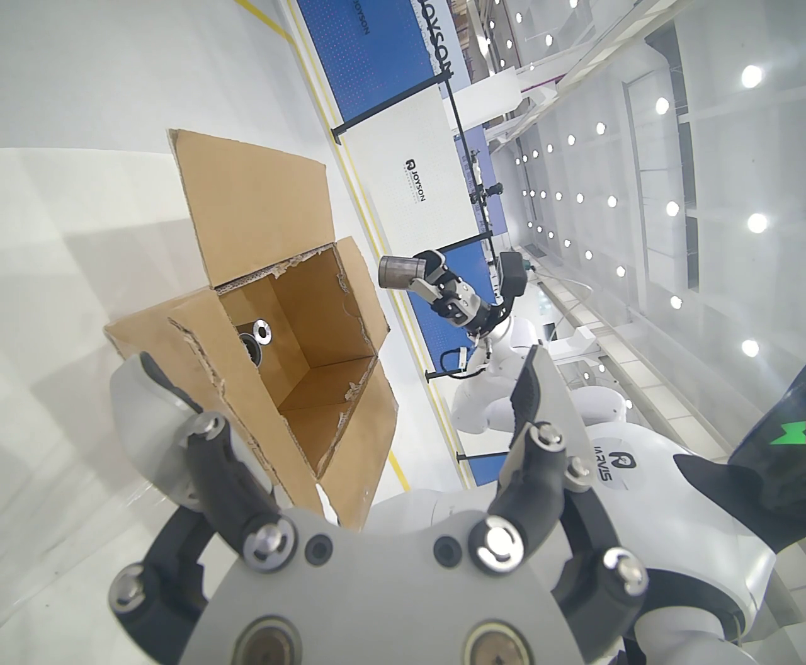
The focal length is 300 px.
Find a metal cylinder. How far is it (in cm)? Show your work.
Pixel: (400, 271)
Edges: (378, 271), (424, 275)
Size in pixels = sqrt((424 - 378)**2 + (275 - 271)**2) = 46 px
True size ~ 6.9 cm
Distance = focal length * true size / size in pixels = 300 * 6.9 / 46 = 45.0 cm
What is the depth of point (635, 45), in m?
3.884
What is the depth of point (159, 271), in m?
0.376
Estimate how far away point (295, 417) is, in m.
0.466
